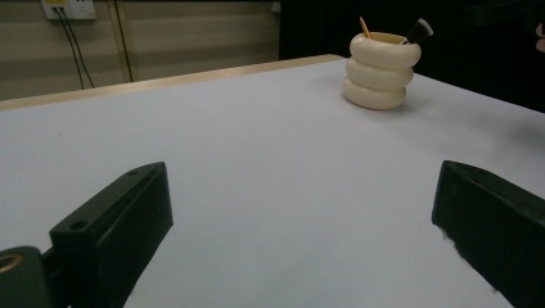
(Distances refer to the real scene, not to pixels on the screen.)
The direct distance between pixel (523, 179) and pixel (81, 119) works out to 522 millimeters.
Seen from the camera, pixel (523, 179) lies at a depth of 311 millimeters.
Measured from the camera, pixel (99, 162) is 276 millimeters away.
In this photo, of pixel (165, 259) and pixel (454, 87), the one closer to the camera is pixel (165, 259).
